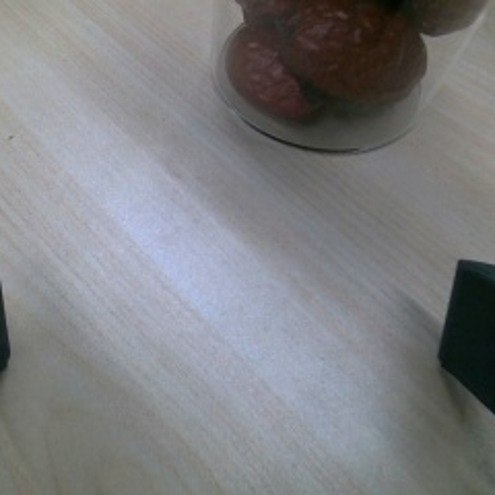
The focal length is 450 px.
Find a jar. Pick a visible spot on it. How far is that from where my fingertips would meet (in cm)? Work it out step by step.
Where the fingertips would meet: at (218, 273), depth ≈ 11.2 cm
Jar: at (331, 67), depth ≈ 10.1 cm
Forward = object depth - fingertip depth = 10.1 - 11.2 = -1.1 cm
Right of the fingertips ≈ 2.5 cm
Down from the fingertips ≈ -4.7 cm
Distance = √(forward² + right² + down²) = √((-1.1)² + 2.5² + (-4.7)²) = 5.4 cm
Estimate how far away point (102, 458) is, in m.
0.088
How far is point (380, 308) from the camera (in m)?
0.101
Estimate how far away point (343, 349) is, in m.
0.097
